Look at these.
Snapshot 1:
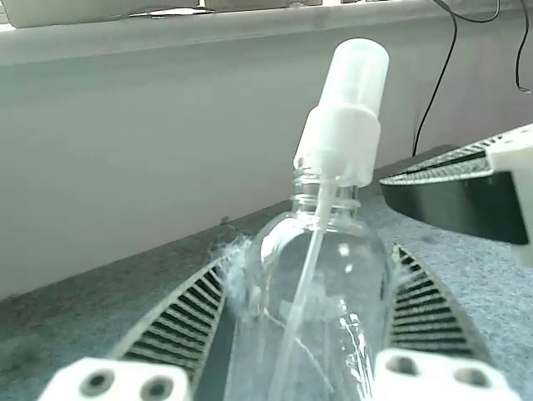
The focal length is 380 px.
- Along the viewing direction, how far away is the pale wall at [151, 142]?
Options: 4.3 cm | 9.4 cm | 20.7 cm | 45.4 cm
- 45.4 cm
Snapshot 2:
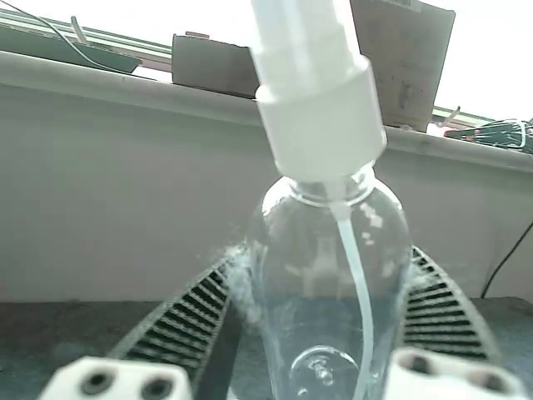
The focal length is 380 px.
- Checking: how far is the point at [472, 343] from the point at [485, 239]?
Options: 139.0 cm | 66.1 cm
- 66.1 cm
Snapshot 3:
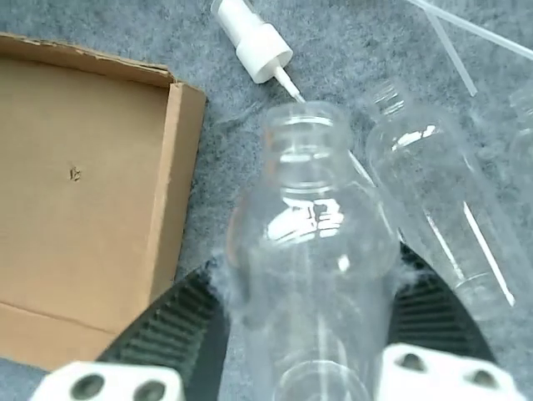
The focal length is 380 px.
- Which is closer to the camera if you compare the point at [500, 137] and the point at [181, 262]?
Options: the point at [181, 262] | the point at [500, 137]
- the point at [500, 137]
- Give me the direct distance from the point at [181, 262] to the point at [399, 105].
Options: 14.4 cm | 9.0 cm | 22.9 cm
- 14.4 cm
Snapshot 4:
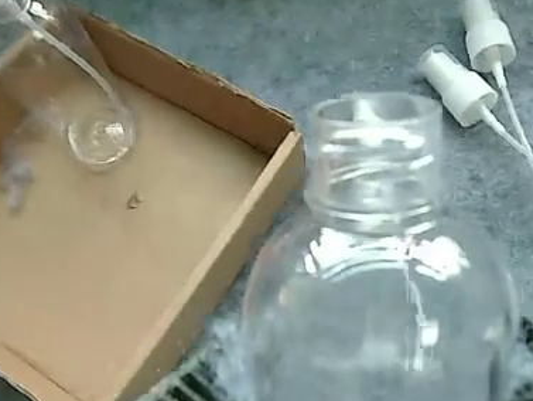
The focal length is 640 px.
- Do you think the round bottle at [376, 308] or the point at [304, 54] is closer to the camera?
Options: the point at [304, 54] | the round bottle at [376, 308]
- the round bottle at [376, 308]
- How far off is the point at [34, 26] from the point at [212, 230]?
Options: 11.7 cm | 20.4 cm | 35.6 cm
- 11.7 cm
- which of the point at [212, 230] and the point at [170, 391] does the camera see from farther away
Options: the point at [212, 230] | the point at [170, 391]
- the point at [212, 230]
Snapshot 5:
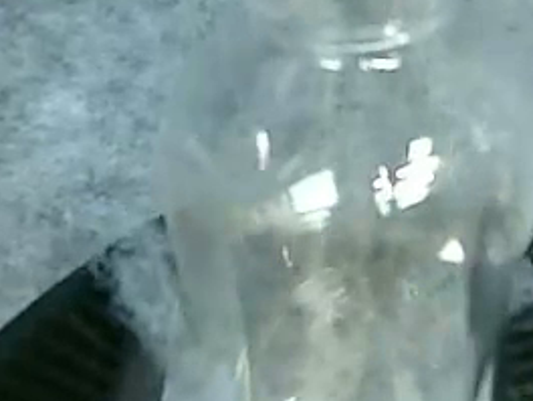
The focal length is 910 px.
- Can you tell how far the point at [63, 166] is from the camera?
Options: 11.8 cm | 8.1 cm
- 11.8 cm
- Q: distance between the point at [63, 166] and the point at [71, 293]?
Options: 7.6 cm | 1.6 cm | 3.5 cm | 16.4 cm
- 1.6 cm
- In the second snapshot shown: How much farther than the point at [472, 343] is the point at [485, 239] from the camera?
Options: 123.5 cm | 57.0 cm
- 57.0 cm
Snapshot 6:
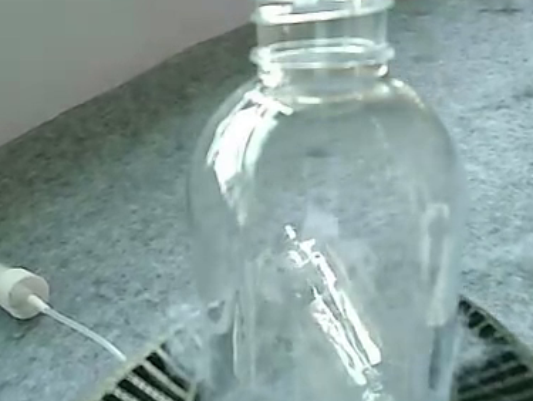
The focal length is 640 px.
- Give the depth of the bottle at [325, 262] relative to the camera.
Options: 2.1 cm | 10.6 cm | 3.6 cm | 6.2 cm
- 10.6 cm
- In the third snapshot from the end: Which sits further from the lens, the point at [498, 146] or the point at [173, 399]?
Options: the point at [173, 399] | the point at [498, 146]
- the point at [498, 146]
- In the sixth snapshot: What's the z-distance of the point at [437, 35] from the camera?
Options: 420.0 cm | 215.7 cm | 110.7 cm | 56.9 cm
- 56.9 cm
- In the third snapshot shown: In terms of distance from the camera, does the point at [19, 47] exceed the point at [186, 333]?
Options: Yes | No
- Yes
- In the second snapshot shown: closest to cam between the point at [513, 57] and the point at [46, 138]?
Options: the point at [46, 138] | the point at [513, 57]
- the point at [46, 138]
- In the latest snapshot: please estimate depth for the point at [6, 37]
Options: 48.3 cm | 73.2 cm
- 48.3 cm
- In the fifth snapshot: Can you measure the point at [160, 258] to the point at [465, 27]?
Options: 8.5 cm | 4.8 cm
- 4.8 cm
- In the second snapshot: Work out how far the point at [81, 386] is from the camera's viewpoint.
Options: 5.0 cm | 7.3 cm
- 7.3 cm
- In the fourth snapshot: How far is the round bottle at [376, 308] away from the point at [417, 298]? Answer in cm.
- 0.6 cm
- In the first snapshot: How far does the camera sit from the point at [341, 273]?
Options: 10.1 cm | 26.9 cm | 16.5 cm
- 10.1 cm
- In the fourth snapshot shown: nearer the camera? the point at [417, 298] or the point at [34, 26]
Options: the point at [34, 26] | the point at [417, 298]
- the point at [417, 298]
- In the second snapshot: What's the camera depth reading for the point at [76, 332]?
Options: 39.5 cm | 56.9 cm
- 39.5 cm
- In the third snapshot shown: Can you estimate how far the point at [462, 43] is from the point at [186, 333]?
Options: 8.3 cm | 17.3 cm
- 17.3 cm
